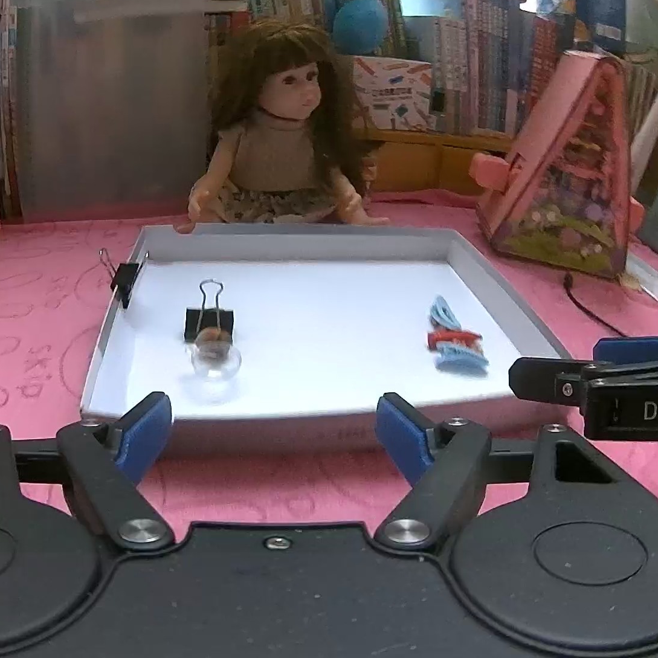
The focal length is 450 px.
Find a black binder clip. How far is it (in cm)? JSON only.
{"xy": [203, 317], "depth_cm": 30.8}
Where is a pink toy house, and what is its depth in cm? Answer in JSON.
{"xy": [556, 203], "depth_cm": 42.3}
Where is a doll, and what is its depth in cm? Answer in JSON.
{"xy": [287, 156], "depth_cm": 46.1}
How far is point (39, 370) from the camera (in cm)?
27.1
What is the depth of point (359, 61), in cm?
50.6
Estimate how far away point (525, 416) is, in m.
0.240
